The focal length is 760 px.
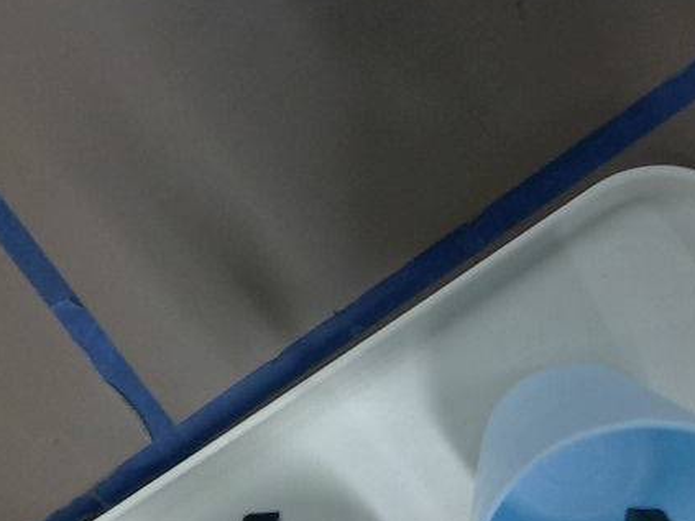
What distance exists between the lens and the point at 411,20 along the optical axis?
0.758 feet

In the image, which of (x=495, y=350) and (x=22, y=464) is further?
(x=22, y=464)

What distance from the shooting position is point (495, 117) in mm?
233

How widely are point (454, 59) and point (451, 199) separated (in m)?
0.042

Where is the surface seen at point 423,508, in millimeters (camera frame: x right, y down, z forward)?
(25, 81, 248)

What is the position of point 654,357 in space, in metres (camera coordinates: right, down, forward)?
(0.097, 0.031, 0.235)

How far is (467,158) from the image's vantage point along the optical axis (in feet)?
0.770

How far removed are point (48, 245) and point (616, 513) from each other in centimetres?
20.0

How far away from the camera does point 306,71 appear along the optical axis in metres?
0.236

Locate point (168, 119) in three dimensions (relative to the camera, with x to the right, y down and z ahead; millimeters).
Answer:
(-55, -44, 241)

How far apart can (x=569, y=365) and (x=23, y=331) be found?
0.176 meters

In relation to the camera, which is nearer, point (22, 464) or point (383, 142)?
point (383, 142)

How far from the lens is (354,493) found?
0.249 meters

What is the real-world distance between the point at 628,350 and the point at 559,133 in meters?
0.072

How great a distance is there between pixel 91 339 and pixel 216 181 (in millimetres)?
66

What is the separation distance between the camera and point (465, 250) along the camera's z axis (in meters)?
0.239

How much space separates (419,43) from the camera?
0.232 meters

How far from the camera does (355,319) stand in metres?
0.244

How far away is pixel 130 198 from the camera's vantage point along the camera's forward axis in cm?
24.5

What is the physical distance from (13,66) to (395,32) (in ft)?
0.389

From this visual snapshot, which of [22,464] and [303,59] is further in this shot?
[22,464]
